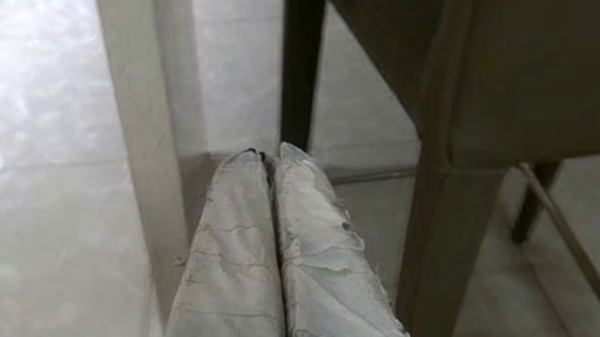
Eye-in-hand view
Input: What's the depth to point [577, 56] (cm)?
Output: 31.9 cm
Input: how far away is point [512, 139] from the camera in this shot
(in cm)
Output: 34.6 cm
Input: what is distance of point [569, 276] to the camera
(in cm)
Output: 101.1 cm
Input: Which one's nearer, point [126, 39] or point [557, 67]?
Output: point [557, 67]
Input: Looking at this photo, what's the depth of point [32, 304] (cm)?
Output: 91.3 cm
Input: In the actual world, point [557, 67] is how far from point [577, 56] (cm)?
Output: 1.0 cm
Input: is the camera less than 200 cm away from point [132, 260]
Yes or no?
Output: yes
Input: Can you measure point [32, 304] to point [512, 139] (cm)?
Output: 81.0 cm
